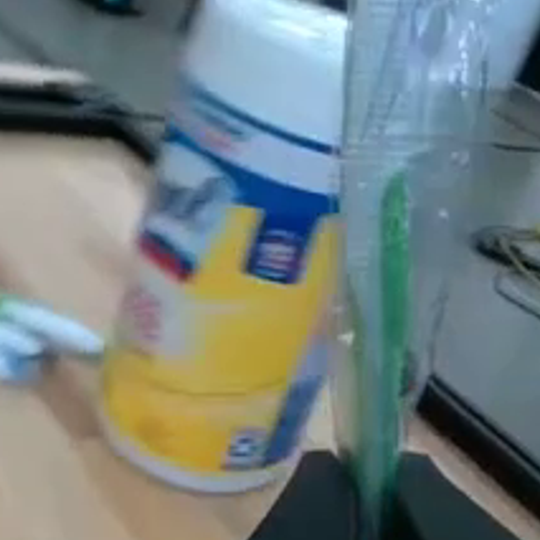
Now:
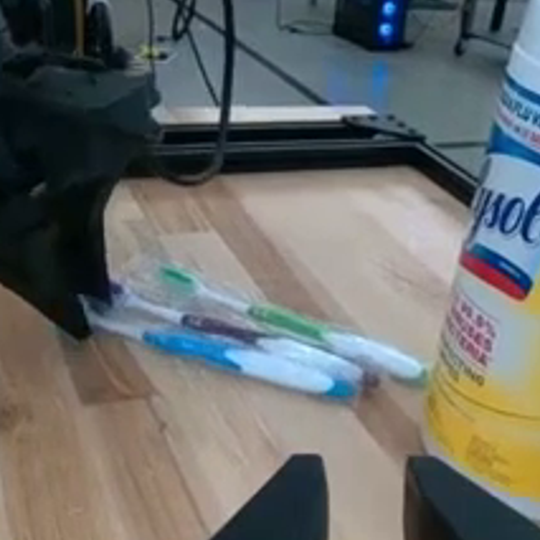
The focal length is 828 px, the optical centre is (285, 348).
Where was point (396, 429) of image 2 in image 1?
[72, 404]
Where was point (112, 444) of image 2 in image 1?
out of view
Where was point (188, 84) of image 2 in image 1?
out of view
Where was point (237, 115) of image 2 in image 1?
out of view
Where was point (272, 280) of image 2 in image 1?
out of view
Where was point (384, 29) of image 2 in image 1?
out of view
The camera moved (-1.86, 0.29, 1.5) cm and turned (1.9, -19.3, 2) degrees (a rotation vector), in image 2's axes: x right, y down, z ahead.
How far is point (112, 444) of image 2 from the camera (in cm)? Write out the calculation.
Match in image 1: out of view, so can't triangulate
Depth by eye ~ 38.6 cm
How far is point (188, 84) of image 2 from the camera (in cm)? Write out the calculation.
Match in image 1: out of view, so can't triangulate
Depth by eye ~ 388.7 cm
